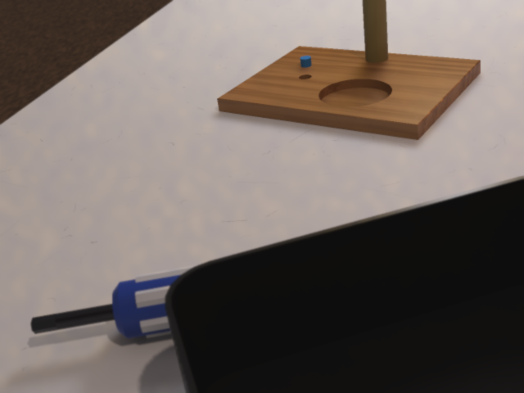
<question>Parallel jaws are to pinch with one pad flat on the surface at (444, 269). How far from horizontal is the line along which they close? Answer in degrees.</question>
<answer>0</answer>
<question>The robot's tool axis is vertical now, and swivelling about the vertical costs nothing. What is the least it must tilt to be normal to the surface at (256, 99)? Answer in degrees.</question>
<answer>2</answer>
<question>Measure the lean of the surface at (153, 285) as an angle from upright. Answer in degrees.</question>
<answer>82</answer>
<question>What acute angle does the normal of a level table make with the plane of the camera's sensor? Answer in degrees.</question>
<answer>29</answer>
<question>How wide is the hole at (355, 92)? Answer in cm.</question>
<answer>4.8</answer>
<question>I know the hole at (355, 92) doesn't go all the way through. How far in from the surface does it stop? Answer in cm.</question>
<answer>0.6</answer>
